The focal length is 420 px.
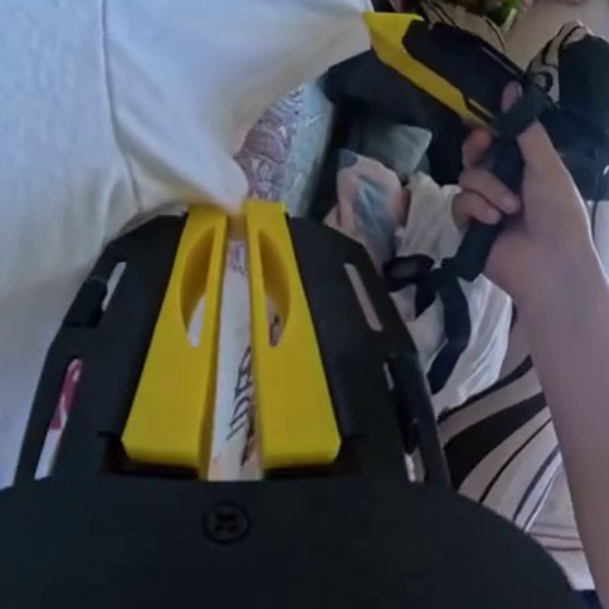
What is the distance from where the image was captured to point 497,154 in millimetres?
222

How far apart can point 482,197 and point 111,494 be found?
0.24 metres

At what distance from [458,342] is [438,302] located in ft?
0.11

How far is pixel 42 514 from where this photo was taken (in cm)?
5.0

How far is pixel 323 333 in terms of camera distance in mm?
86

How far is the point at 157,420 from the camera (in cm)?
6.9

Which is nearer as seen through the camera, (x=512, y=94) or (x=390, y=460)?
(x=390, y=460)

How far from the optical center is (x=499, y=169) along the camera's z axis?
0.23 meters

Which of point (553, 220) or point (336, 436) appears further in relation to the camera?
point (553, 220)

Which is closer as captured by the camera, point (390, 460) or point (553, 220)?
point (390, 460)

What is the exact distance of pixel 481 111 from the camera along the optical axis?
0.653ft

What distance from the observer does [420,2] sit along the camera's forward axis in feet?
1.98

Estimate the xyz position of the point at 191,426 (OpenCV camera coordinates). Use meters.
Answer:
(-0.018, 0.021, 0.070)

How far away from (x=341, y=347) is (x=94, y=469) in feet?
0.16

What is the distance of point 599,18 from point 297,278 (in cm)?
117.5

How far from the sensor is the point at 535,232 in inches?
9.00

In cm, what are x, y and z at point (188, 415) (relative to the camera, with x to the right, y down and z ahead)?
(-1.9, 2.0, 7.1)

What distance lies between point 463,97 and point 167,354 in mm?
197

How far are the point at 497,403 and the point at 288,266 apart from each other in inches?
15.61

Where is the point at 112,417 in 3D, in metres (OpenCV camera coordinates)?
(-0.032, 0.021, 0.068)

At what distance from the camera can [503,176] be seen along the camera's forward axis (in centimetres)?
22.6
